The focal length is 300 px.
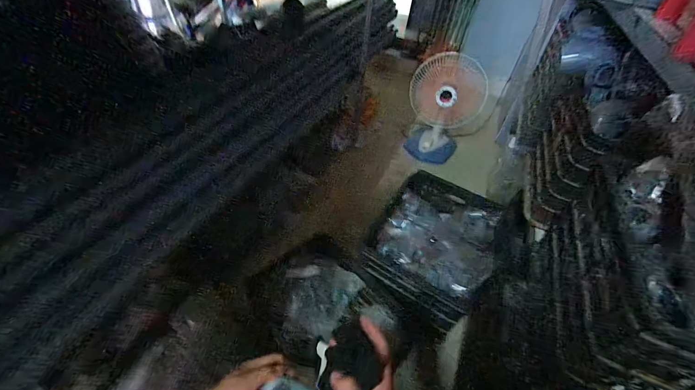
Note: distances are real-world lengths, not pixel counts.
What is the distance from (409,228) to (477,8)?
211.8cm

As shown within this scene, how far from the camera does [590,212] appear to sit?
0.56m

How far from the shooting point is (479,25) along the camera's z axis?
2235mm

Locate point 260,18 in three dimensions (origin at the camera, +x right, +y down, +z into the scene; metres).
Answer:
(-0.363, -0.737, 1.251)

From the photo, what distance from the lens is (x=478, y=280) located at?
2.928 feet

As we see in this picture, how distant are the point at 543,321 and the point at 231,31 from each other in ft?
4.55

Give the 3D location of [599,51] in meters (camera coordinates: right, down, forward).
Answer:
(0.727, -0.415, 0.861)

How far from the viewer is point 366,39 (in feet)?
4.49

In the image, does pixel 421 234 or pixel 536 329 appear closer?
pixel 536 329

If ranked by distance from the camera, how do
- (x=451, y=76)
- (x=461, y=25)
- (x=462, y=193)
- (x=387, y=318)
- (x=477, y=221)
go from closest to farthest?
(x=387, y=318) < (x=477, y=221) < (x=462, y=193) < (x=451, y=76) < (x=461, y=25)

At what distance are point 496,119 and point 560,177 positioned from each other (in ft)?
4.90

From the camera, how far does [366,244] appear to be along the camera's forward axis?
1027 mm

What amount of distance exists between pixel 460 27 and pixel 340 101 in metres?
1.71

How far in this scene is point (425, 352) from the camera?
0.89 m

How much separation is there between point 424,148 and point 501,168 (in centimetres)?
53.4

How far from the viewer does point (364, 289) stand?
3.253 feet

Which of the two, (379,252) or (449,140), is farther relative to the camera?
(449,140)

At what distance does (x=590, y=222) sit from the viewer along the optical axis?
54.6 centimetres

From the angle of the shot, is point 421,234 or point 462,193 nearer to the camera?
point 421,234

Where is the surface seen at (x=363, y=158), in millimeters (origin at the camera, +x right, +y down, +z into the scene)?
(106, -236, 1949)

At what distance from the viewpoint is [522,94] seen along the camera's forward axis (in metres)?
1.73

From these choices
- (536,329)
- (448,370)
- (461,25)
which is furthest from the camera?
(461,25)

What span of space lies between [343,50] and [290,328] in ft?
3.82
